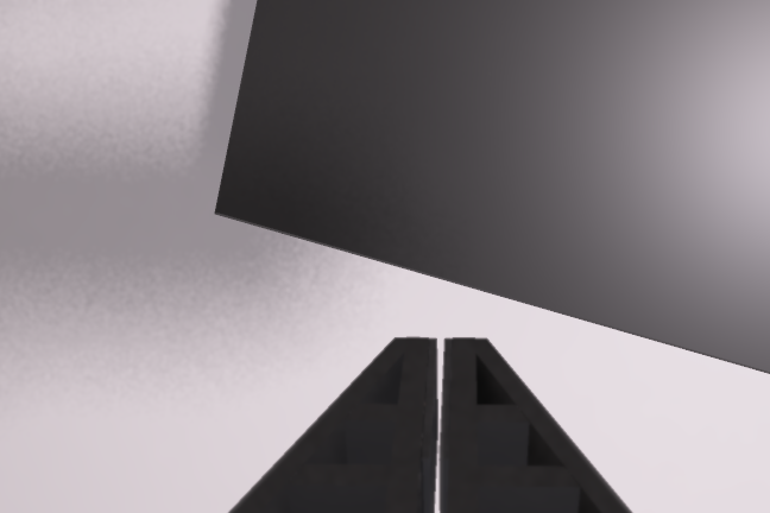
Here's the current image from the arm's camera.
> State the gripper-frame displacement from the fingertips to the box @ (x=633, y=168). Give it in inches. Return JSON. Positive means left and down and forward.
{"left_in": -1.6, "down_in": -0.3, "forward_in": 2.8}
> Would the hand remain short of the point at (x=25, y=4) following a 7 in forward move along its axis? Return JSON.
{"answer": false}
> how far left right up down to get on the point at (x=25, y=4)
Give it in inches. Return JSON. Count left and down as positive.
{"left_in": 4.2, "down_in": -1.4}
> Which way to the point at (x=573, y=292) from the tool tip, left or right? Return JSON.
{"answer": "right"}
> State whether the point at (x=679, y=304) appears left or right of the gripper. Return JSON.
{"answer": "right"}
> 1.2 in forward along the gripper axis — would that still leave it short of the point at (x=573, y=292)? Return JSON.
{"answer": true}
